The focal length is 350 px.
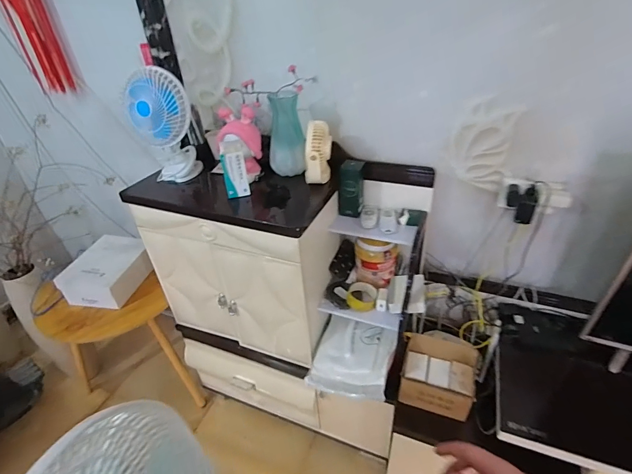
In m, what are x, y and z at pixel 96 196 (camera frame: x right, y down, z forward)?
(-0.975, -0.181, 1.553)

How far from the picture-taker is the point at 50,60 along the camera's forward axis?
4.297 feet

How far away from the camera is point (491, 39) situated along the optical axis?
0.848m

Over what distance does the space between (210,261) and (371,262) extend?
49.8 centimetres

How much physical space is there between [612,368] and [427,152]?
2.507 ft

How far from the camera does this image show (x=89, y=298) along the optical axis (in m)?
1.251

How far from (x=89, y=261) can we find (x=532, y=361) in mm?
1555

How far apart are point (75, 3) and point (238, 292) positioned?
1.153 meters

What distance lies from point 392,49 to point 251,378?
1.221m

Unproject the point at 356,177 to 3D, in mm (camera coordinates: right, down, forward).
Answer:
(120, -173, 1026)

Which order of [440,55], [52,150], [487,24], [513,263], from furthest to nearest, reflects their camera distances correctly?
[52,150] > [513,263] > [440,55] > [487,24]

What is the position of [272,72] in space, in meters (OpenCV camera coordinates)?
(-0.137, -0.517, 1.099)

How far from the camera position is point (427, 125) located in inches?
40.27

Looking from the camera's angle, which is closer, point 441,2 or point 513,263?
point 441,2

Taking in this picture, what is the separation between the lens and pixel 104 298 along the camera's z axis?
125.8cm

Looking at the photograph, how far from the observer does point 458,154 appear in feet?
3.304

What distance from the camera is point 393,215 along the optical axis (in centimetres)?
105.3

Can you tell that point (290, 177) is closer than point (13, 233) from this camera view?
Yes

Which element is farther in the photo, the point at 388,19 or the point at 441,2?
the point at 388,19

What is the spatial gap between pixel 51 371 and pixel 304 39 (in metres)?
1.660

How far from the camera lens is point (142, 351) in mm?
1709

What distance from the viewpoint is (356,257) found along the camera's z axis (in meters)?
1.141

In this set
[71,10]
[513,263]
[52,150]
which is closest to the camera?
[513,263]
